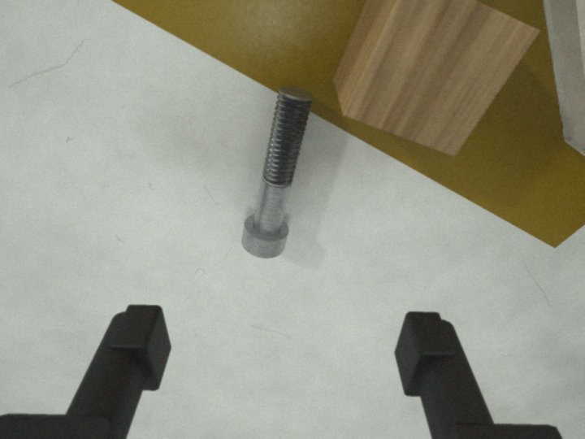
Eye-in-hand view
From the camera's point of view, is the bolt seen at 278,175 or the block seen at 428,67 farther away?
bolt
Check whether the point at 331,98 lies at a greater depth than the point at 521,36.
yes
Which lies at the greater depth: the point at 49,90 or the point at 32,384?
point at 32,384
What's the 3D distance the block seen at 428,67 to the bolt seen at 278,175? Answer in inches. Number only.
3.2
Please tell me the depth of the point at 239,117 as seen from the camera. Answer in inches. Number only.
7.4
the depth at the point at 296,326? Answer in inches. Number only.
11.0
Distance of the point at 521,36 relative to the point at 239,117? Answer in inches. Number only.
4.7
